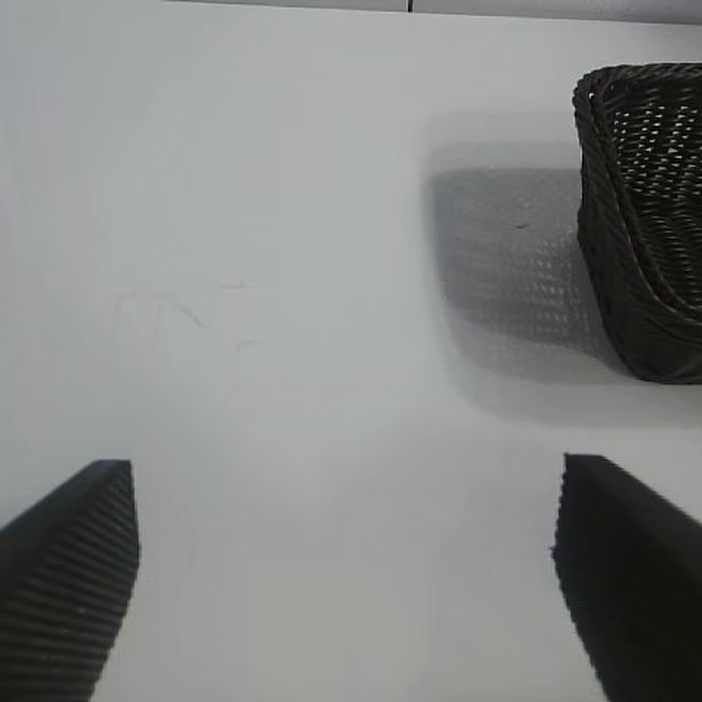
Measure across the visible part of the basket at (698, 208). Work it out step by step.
Actual size ~ 18.8 cm
Opposite edges: (693, 65), (693, 382)
Size in the image = 382 - 65 = 317 px
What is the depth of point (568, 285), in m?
0.473
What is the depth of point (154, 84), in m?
0.579
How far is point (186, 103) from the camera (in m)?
0.567
